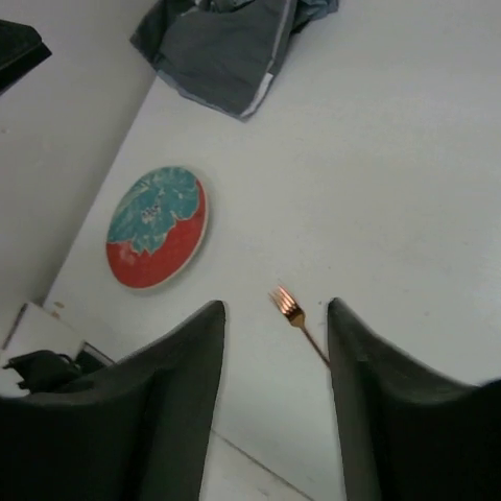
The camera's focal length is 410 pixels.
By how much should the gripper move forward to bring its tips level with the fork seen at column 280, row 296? around 22.8 cm
